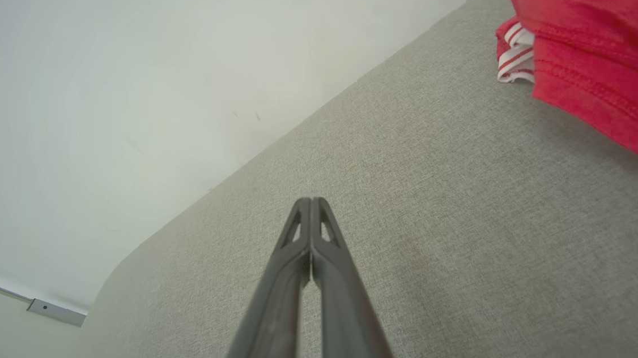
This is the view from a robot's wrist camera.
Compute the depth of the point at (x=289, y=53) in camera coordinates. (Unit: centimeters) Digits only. 51.3
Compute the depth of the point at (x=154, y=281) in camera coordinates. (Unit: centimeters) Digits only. 37.3
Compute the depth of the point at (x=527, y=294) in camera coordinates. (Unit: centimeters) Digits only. 12.8
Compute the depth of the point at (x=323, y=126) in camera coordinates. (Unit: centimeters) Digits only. 34.6
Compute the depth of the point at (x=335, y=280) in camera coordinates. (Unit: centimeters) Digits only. 6.8
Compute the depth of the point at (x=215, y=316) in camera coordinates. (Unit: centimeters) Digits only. 24.9
